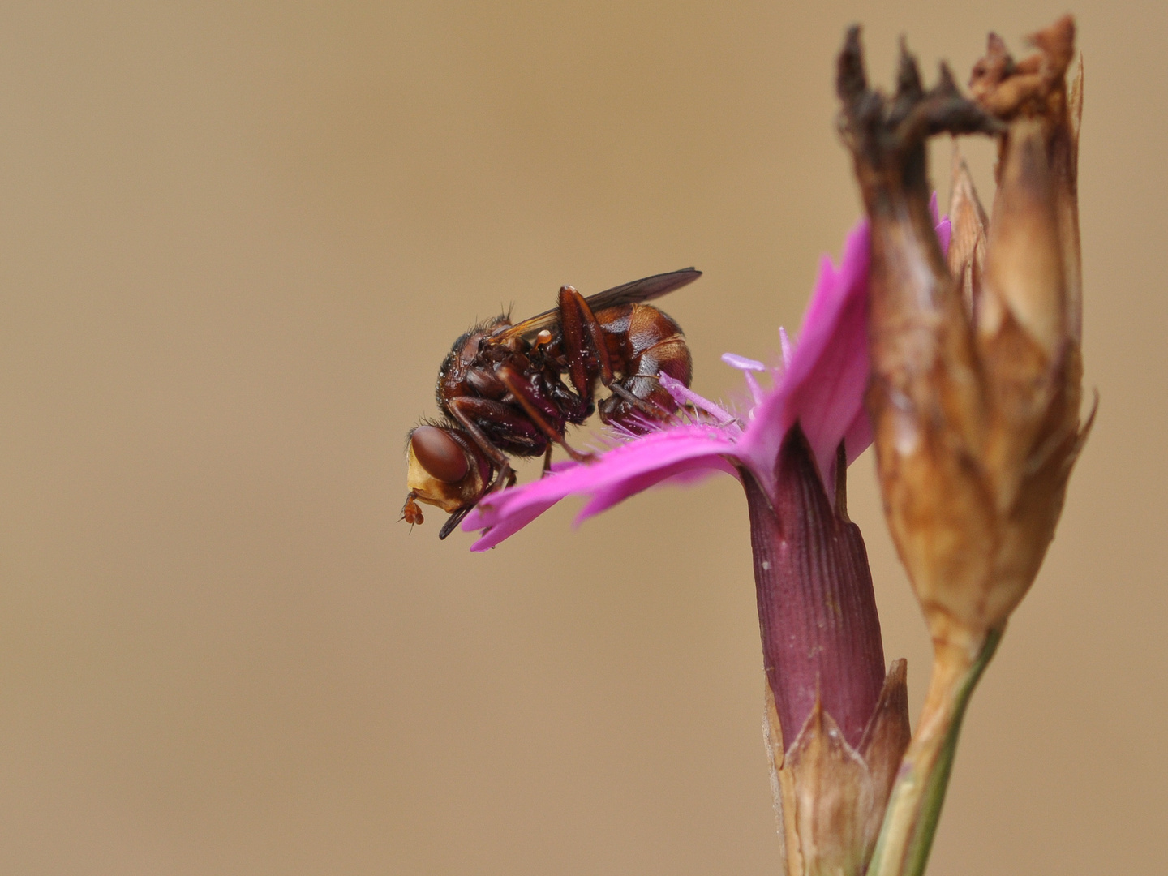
1. What's the overall length of the brown fly near [535, 392]?
1 cm.
2. Give me the depth of the brown fly near [535, 392].
A. 11 cm
B. 5 cm
B
